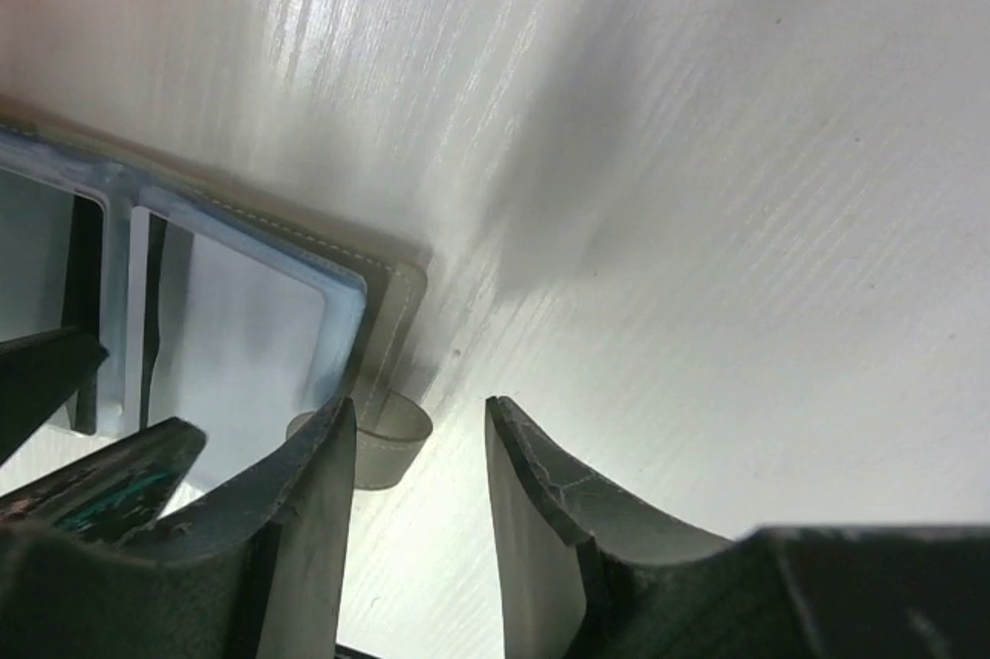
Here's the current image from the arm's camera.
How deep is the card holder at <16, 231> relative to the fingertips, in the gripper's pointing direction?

Roughly 42 millimeters

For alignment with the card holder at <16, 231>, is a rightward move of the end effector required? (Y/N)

N

